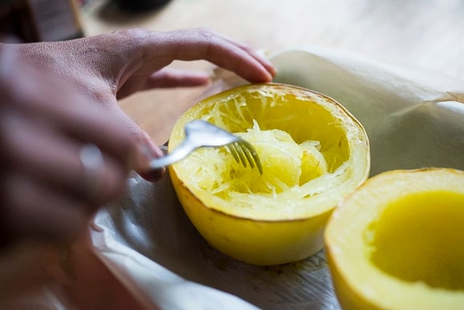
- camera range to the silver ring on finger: 16.7 inches
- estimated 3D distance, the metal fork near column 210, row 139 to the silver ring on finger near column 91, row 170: 4.7 inches
